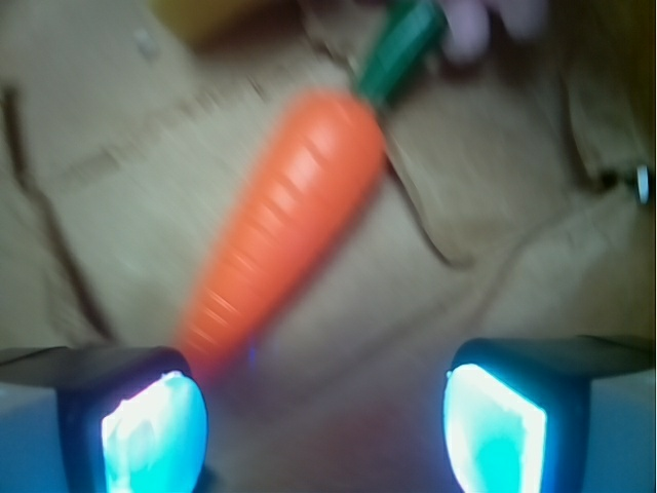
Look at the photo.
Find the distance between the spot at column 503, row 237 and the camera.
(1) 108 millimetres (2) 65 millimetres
(1)
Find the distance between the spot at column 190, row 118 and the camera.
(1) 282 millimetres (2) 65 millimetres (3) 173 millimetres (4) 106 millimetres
(4)
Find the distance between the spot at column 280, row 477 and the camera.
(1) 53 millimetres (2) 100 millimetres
(2)
